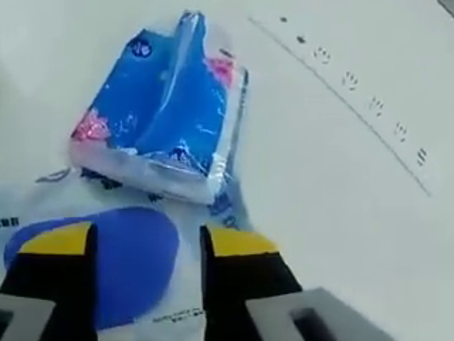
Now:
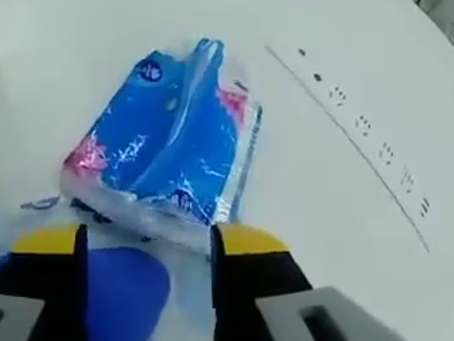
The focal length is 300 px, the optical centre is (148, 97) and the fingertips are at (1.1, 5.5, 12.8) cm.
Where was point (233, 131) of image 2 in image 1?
[222, 93]
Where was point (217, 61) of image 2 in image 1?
[201, 32]
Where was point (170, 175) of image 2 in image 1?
[168, 135]
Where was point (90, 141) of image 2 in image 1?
[91, 115]
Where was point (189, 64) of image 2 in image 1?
[175, 38]
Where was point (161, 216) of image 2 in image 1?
[163, 171]
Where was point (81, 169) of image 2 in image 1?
[87, 140]
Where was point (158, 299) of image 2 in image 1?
[168, 253]
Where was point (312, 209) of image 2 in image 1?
[307, 161]
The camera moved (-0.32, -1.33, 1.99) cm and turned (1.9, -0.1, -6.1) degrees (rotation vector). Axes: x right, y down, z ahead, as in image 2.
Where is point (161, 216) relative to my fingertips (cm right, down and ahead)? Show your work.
In image 1: (163, 171)
Lens distortion: too large to triangulate
Estimated depth ~ 14.4 cm
Right of the camera ~ 0.6 cm
Down from the camera ~ 6.1 cm
From the fingertips = (right, down, depth) - fingertips = (0.6, 6.1, 14.4) - (1.1, 5.5, 12.8) = (-0.5, 0.6, 1.6) cm
If I closed now, would that point be between the fingertips? no
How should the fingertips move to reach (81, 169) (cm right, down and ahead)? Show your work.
In image 1: (87, 140)
Lens distortion: too large to triangulate
Estimated depth ~ 17.3 cm
Right of the camera ~ -4.0 cm
Down from the camera ~ 4.3 cm
From the fingertips = (right, down, depth) - fingertips = (-4.0, 4.3, 17.3) - (1.1, 5.5, 12.8) = (-5.1, -1.2, 4.5) cm
If I closed now, would that point be between the fingertips? no
